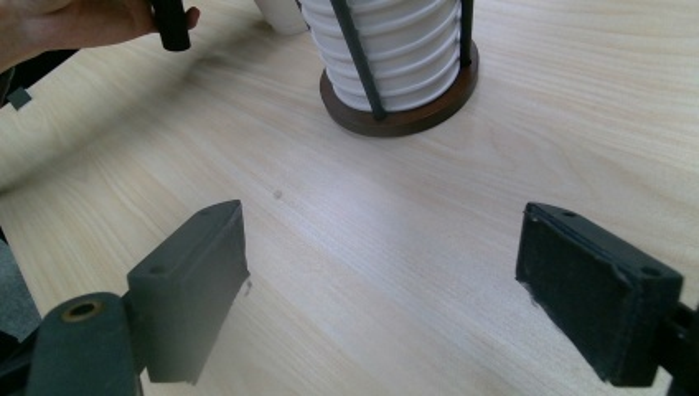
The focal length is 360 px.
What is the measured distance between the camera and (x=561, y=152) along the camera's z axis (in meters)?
0.19

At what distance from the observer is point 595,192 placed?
17.0cm

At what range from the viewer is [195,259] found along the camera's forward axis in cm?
6.9

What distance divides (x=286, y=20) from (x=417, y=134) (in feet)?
0.58

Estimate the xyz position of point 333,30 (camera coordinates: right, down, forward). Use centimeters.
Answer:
(-0.8, -8.4, 18.0)

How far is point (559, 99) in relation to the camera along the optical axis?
0.20m

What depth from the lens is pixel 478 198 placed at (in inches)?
7.29

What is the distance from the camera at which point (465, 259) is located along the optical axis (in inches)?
6.71

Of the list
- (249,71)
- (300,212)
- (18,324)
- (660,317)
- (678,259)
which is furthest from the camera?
(18,324)

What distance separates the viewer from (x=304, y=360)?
16.6 centimetres

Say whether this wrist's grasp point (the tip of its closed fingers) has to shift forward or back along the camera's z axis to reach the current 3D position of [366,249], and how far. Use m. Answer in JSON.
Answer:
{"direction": "forward", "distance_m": 0.075}

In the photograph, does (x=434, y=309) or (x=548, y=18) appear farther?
(x=548, y=18)

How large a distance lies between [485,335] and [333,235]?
3.51 inches

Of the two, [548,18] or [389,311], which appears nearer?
[389,311]

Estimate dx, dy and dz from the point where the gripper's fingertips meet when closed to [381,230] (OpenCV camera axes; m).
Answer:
(0.009, 0.011, 0.079)

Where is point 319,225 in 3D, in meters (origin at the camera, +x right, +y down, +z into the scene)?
(-0.017, 0.016, 0.203)

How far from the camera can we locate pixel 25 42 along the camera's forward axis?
0.23 m

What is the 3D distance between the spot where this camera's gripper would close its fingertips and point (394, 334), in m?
0.07

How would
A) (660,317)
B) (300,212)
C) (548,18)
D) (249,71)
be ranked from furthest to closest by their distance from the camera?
(249,71) > (548,18) > (300,212) > (660,317)

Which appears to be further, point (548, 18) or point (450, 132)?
point (548, 18)

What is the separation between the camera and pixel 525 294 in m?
0.15

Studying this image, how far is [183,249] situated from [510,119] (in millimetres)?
193

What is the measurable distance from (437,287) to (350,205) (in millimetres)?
67

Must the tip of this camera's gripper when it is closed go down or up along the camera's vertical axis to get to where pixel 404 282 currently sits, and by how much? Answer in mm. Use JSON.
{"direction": "down", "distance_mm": 35}

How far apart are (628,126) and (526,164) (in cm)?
5.5

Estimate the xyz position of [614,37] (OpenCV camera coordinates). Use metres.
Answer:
(0.162, -0.098, 0.218)

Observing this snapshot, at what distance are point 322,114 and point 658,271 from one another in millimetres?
215
